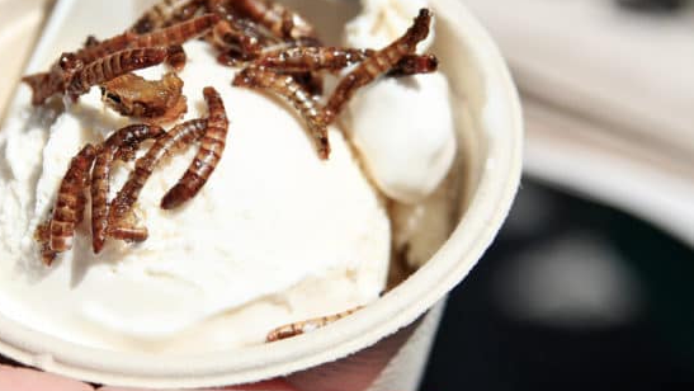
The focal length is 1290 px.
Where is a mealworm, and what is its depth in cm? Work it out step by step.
Location: (102, 174)
Edges: (94, 251), (136, 123)
Size in pixels = √((136 - 94)² + (251 - 123)²) = 135 px
Physical size ≈ 1.9 cm
Depth = focal length × physical size / size in pixels = 1290 × 1.9 / 135 = 18.2 cm
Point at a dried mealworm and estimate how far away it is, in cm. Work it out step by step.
Location: (146, 39)
Edges: (74, 55), (217, 19)
Size in pixels = √((217 - 74)² + (55 - 19)²) = 147 px
Physical size ≈ 2.2 cm
Depth = focal length × physical size / size in pixels = 1290 × 2.2 / 147 = 19.3 cm
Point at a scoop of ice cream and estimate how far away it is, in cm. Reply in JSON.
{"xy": [190, 248], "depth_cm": 18.6}
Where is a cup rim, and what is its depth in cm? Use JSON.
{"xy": [223, 361], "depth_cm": 16.7}
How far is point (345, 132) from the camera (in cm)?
20.3
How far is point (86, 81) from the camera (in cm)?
18.4
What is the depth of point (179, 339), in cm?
18.6
